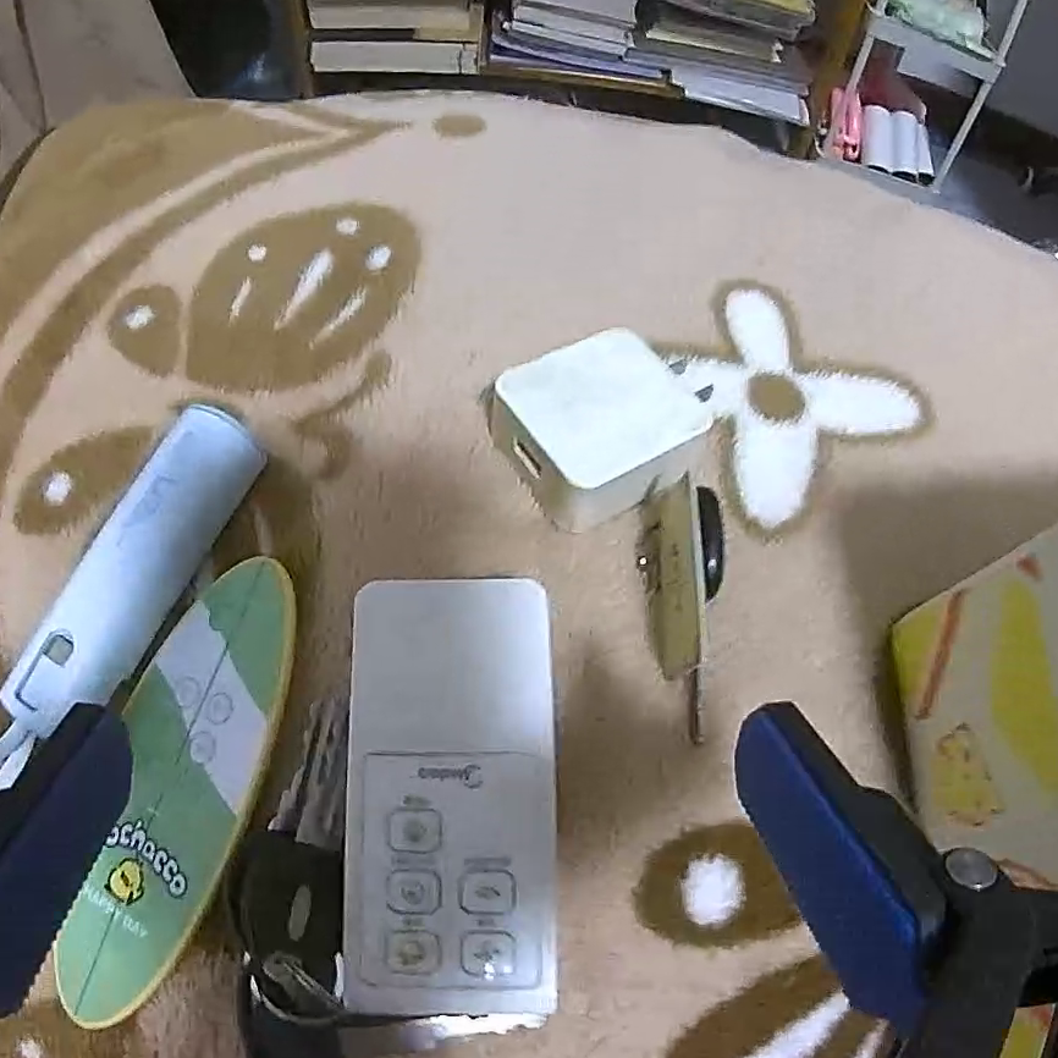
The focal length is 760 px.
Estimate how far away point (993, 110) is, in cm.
91.9
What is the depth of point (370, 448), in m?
0.230
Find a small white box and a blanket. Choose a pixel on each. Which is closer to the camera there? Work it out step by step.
Small white box: at (598, 424), depth ~ 20.3 cm
Blanket: at (923, 391), depth ~ 23.4 cm
Comparison: 20.3 < 23.4
Answer: small white box
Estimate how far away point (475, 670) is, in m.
0.180
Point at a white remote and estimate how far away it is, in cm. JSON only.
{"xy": [447, 832], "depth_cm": 16.2}
